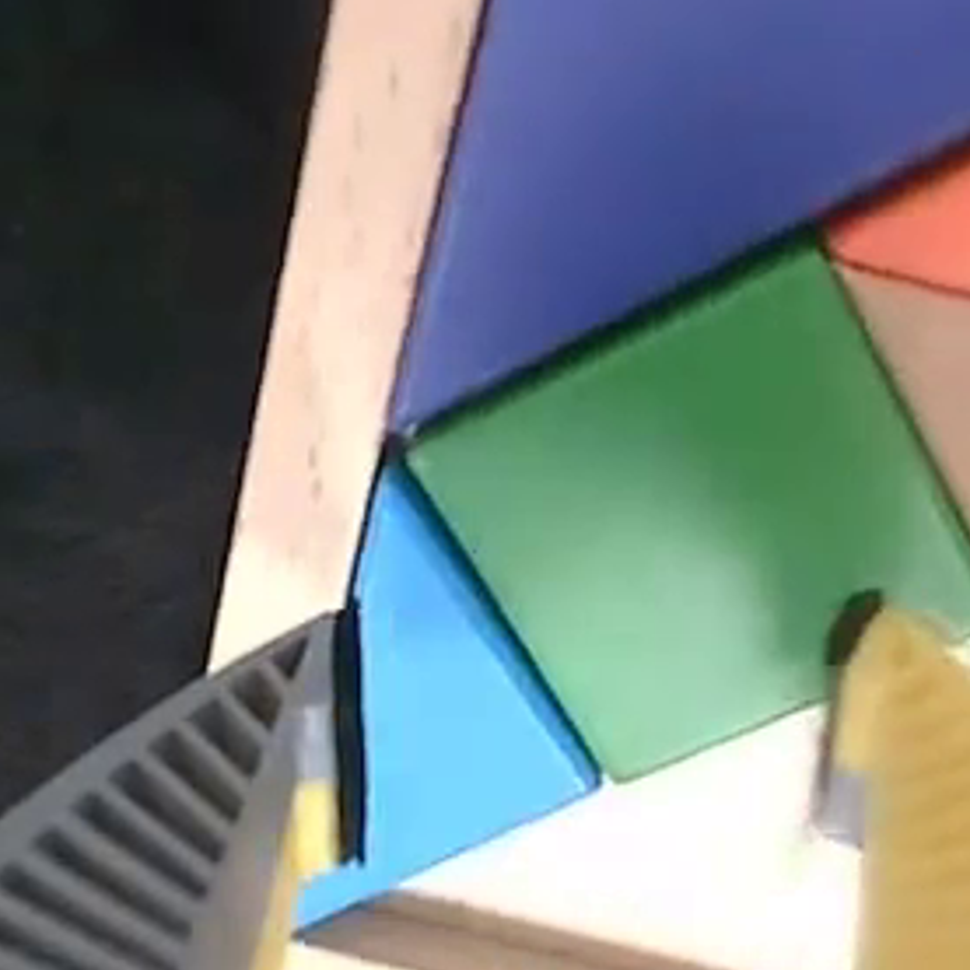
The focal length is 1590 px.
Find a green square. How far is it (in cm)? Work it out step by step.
Position in the image: (670, 509)
Opposite edges: (515, 625), (913, 426)
Apparent span = √((913 - 515)² + (625 - 426)²) = 445 px
Actual span ≈ 3.5 cm
Distance = focal length · actual span / apparent span = 1590 · 3.5 / 445 = 12.5 cm
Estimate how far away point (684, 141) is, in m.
0.116
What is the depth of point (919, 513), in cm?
12.4
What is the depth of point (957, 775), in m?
0.107
